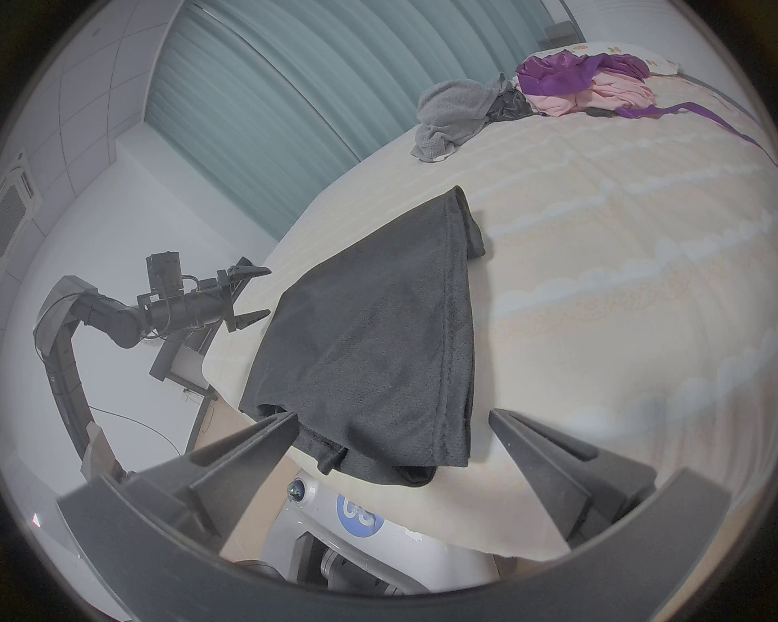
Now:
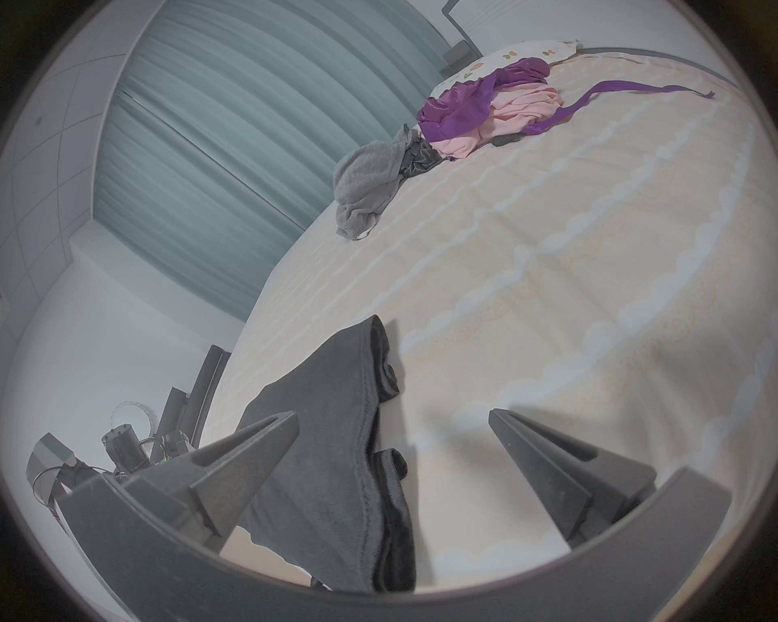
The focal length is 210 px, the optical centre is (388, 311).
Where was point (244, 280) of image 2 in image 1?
[288, 199]
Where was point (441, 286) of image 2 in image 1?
[528, 197]
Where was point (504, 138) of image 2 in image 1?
[598, 111]
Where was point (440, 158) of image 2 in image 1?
[531, 112]
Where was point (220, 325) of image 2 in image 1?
[255, 240]
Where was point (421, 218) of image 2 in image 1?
[508, 150]
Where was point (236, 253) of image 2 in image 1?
[286, 171]
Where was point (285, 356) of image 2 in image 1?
[333, 253]
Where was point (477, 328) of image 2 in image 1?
[563, 228]
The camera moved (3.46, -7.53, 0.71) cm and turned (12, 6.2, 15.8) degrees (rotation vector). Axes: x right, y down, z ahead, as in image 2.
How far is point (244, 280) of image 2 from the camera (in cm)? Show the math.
Same point in image 1: (288, 199)
Lens distortion: too large to triangulate
Estimated depth ≈ 194.2 cm
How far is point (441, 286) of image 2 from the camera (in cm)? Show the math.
Same point in image 1: (528, 197)
Lens distortion: too large to triangulate
Estimated depth ≈ 18.2 cm
